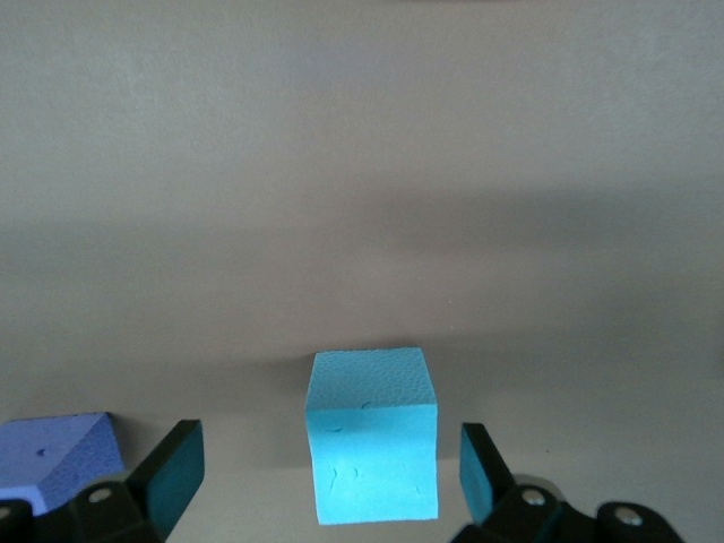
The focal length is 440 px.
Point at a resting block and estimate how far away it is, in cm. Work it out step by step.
Location: (370, 398)
Endpoints: (368, 350), (376, 521)
Size in the image = √((376 - 368)² + (521 - 350)²) = 171 px
True size ≈ 8.3 cm
Distance = focal length · true size / size in the image = 440 · 8.3 / 171 = 21.4 cm
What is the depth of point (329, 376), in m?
0.220
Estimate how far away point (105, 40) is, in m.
0.203
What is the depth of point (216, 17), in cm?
20.1
